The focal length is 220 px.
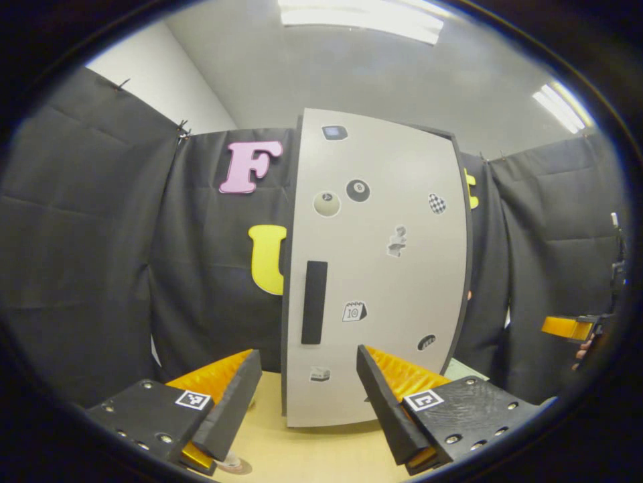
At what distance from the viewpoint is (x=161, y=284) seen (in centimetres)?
74.9

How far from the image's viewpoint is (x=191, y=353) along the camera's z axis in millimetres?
736

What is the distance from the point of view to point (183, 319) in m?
0.748

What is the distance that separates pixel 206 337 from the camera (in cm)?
75.3

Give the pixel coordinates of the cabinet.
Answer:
(377,268)

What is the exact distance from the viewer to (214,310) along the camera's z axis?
768 mm

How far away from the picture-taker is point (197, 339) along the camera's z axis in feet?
2.452

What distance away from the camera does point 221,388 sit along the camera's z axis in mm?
79

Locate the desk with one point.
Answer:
(310, 456)

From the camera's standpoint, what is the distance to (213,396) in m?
0.069
